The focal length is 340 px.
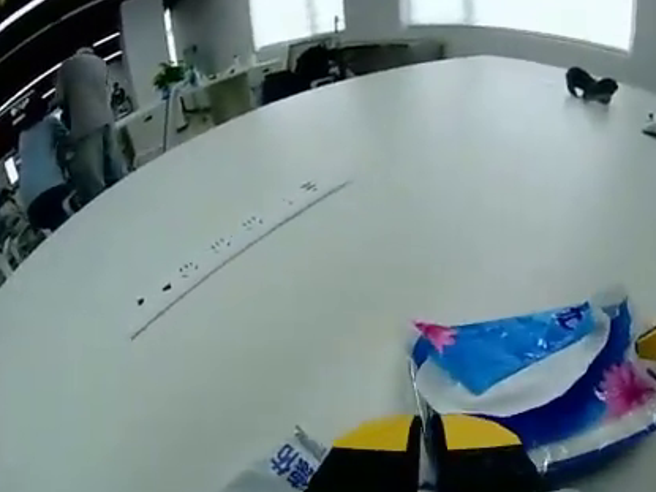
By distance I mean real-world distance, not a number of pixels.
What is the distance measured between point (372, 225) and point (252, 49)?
451.6 cm

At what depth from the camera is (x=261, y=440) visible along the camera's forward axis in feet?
0.56

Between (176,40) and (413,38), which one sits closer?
(413,38)

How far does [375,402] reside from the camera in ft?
0.58

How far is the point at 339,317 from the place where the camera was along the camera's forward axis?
0.769 ft

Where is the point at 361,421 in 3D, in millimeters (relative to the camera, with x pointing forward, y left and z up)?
(168, -14, -97)

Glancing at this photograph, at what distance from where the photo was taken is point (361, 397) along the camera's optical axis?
0.18 metres

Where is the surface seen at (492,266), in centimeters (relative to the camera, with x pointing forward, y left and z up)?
(24.0, -12.8, -1.5)

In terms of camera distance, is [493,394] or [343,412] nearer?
[493,394]

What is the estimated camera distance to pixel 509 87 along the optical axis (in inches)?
29.28

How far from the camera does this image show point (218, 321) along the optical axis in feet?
0.85

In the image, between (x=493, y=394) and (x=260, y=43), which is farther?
(x=260, y=43)

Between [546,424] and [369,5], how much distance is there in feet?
10.40

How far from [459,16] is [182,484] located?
2764 millimetres

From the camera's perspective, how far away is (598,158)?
0.36 meters

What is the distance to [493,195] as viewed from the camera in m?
0.32

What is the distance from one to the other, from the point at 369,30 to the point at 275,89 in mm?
1018
